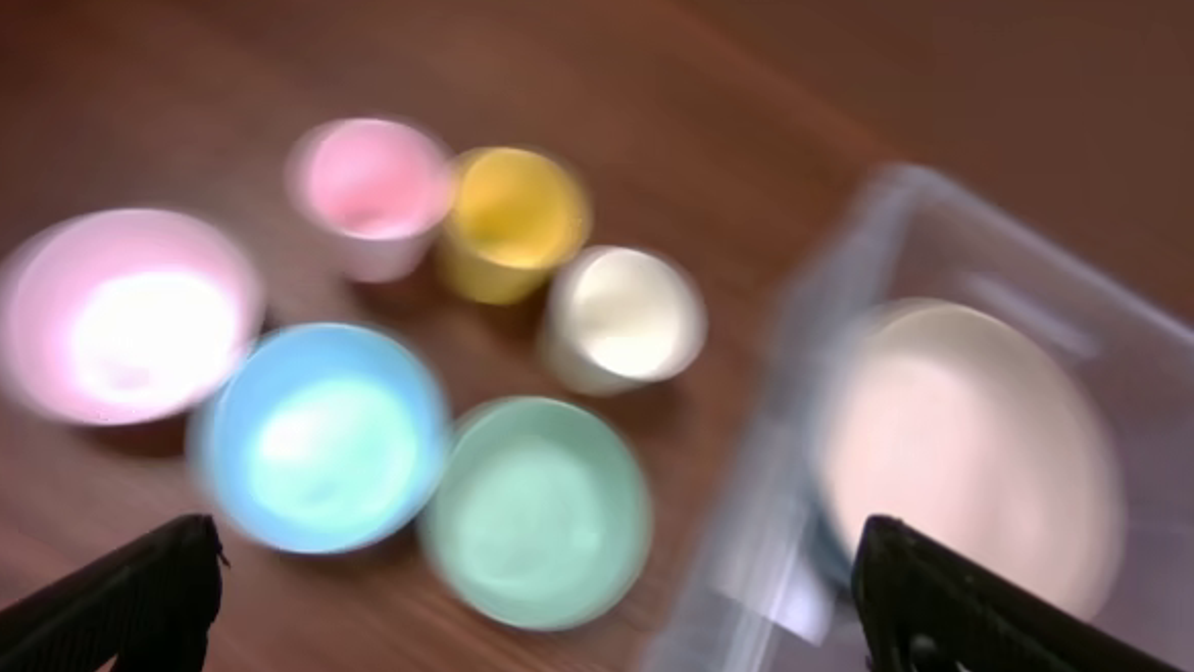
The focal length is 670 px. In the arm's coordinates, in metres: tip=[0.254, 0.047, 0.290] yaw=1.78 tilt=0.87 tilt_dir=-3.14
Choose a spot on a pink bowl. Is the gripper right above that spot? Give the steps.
Pink bowl: at (121, 311)
Where the gripper would land: (411, 577)
Gap right in the image ≈ -0.174 m
Gap up in the image ≈ 0.137 m
Image right, in the arm's axes = (cos(yaw), sin(yaw)) = (cos(1.78), sin(1.78)) = (-0.208, 0.978)
Image up, in the arm's axes = (-sin(yaw), cos(yaw)) = (-0.978, -0.208)
Move = gap right × image right + gap up × image up = -0.174 × (-0.208, 0.978) + 0.137 × (-0.978, -0.208) = (-0.098, -0.199) m
New position = tip + move = (0.254, 0.047) + (-0.098, -0.199) = (0.156, -0.152) m
Length of the move = √((-0.098)² + (-0.199)²) = 0.222 m
Lined up (within 0.02 m)? 0.222 ≥ 0.02, so no
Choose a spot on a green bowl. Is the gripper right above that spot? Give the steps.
Green bowl: at (533, 525)
Where the gripper would land: (411, 577)
Gap right in the image ≈ 0.069 m
Gap up in the image ≈ 0.029 m
Image right, in the arm's axes = (cos(yaw), sin(yaw)) = (cos(1.78), sin(1.78)) = (-0.208, 0.978)
Image up, in the arm's axes = (-sin(yaw), cos(yaw)) = (-0.978, -0.208)
Move = gap right × image right + gap up × image up = 0.069 × (-0.208, 0.978) + 0.029 × (-0.978, -0.208) = (-0.043, 0.061) m
New position = tip + move = (0.254, 0.047) + (-0.043, 0.061) = (0.211, 0.108) m
Length of the move = √((-0.043)² + 0.061²) = 0.075 m
Lined up (within 0.02 m)? 0.075 ≥ 0.02, so no
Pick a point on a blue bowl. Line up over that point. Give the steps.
Blue bowl: at (321, 434)
Where the gripper would land: (411, 577)
Gap right in the image ≈ -0.058 m
Gap up in the image ≈ 0.077 m
Image right, in the arm's axes = (cos(yaw), sin(yaw)) = (cos(1.78), sin(1.78)) = (-0.208, 0.978)
Image up, in the arm's axes = (-sin(yaw), cos(yaw)) = (-0.978, -0.208)
Move = gap right × image right + gap up × image up = -0.058 × (-0.208, 0.978) + 0.077 × (-0.978, -0.208) = (-0.063, -0.073) m
New position = tip + move = (0.254, 0.047) + (-0.063, -0.073) = (0.191, -0.026) m
Length of the move = √((-0.063)² + (-0.073)²) = 0.096 m
Lined up before the move (within 0.02 m)? 0.096 ≥ 0.02, so no
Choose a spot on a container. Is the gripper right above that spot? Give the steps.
Container: at (929, 244)
Where the gripper would land: (411, 577)
Gap right in the image ≈ 0.318 m
Gap up in the image ≈ 0.209 m
Image right, in the arm's axes = (cos(yaw), sin(yaw)) = (cos(1.78), sin(1.78)) = (-0.208, 0.978)
Image up, in the arm's axes = (-sin(yaw), cos(yaw)) = (-0.978, -0.208)
Move = gap right × image right + gap up × image up = 0.318 × (-0.208, 0.978) + 0.209 × (-0.978, -0.208) = (-0.271, 0.268) m
New position = tip + move = (0.254, 0.047) + (-0.271, 0.268) = (-0.017, 0.315) m
Length of the move = √((-0.271)² + 0.268²) = 0.381 m
Lined up (within 0.02 m)? 0.381 ≥ 0.02, so no
